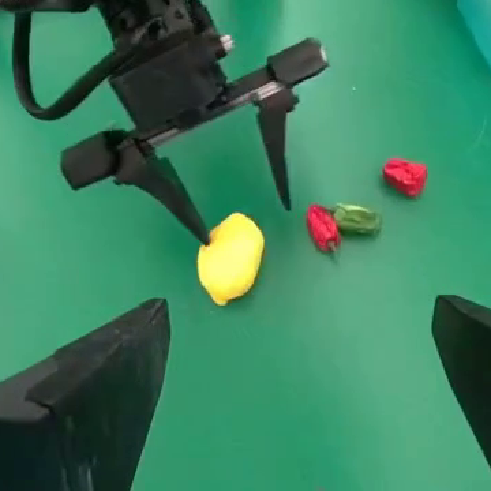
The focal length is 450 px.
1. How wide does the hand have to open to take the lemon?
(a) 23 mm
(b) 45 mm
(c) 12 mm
(b)
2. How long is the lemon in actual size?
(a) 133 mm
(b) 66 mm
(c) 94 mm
(b)
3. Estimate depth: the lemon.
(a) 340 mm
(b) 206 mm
(a)
